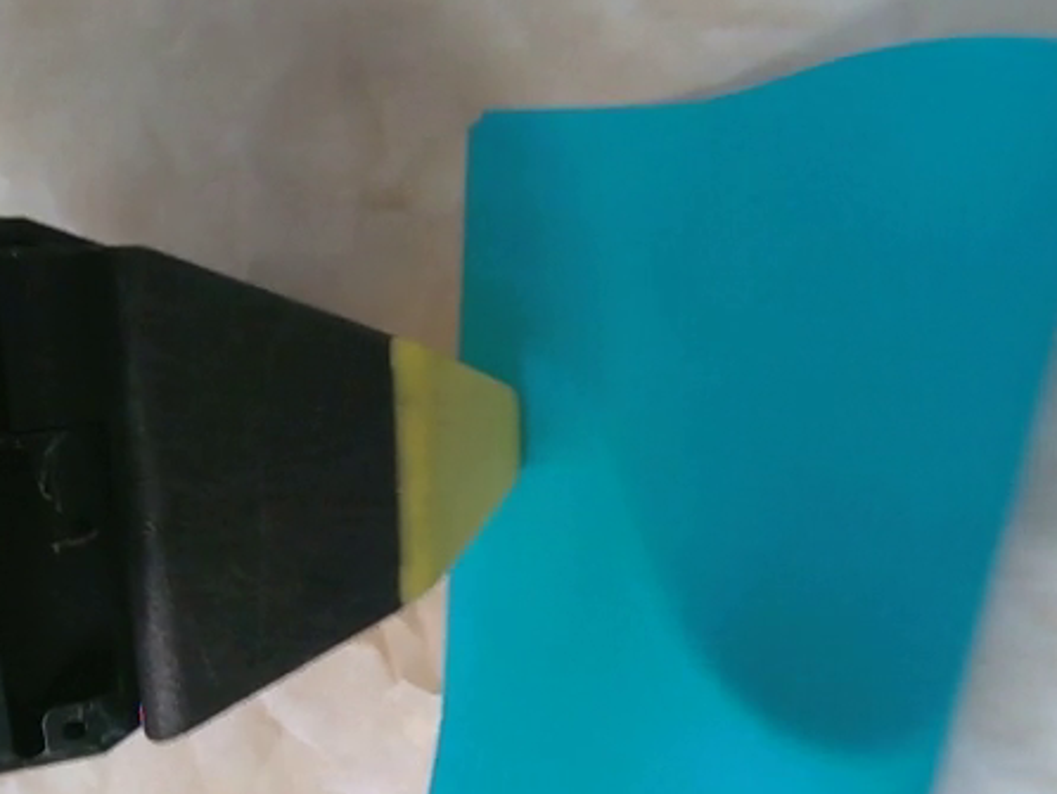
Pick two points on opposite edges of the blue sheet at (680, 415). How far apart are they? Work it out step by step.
Real size ≈ 8.1 cm
Edges: (466, 355), (1005, 507)
Apparent size = sqrt((1005 - 466)^2 + (507 - 355)^2) = 560 px
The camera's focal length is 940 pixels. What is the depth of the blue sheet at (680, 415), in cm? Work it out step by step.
Depth = focal length * real size / apparent size = 940 * 8.1 / 560 = 13.6 cm
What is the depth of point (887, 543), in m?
0.127
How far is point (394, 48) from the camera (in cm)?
14.9
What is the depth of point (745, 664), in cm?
14.1
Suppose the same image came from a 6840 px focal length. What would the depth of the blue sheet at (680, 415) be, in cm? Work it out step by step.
Depth = focal length * real size / apparent size = 6840 * 8.1 / 560 = 98.9 cm
